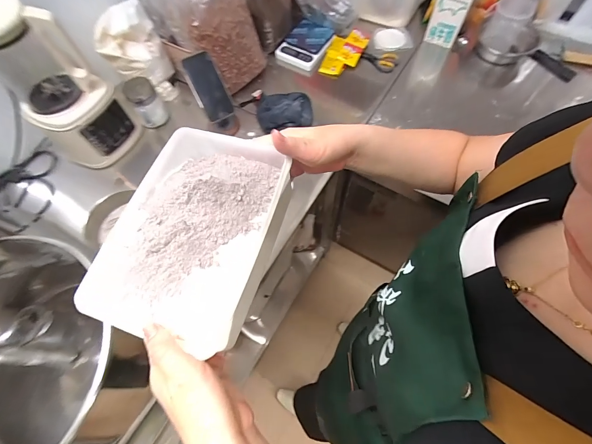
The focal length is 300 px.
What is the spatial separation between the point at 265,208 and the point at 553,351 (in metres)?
0.250

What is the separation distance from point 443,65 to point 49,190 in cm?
123.6

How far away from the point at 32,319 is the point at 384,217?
0.960m

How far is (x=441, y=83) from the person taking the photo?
3.222 feet

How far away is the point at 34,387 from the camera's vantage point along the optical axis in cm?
47.1

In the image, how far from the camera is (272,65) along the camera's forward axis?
1011mm

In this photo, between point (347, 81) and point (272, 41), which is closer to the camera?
point (272, 41)

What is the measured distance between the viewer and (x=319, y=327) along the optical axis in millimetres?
1397

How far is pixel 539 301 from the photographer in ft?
0.649

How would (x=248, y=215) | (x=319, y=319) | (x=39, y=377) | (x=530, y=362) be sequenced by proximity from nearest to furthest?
(x=530, y=362) → (x=248, y=215) → (x=39, y=377) → (x=319, y=319)

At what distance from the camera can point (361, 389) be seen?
0.479 meters

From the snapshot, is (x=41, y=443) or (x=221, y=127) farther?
(x=221, y=127)

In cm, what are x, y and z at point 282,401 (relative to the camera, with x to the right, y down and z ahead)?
(-5.7, 78.3, 128.9)

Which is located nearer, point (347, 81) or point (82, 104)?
point (82, 104)

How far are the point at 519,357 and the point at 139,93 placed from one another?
3.114 feet

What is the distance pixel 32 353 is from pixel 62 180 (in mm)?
595

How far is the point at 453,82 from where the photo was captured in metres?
0.984

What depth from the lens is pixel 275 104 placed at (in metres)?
0.865

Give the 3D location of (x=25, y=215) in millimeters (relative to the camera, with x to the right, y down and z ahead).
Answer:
(-608, -14, 664)

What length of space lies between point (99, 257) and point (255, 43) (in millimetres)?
808

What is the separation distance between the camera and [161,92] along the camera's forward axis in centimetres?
88.1

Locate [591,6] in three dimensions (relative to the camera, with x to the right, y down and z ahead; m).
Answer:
(0.840, -0.612, 0.843)

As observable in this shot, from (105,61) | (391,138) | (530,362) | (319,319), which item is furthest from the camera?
(319,319)
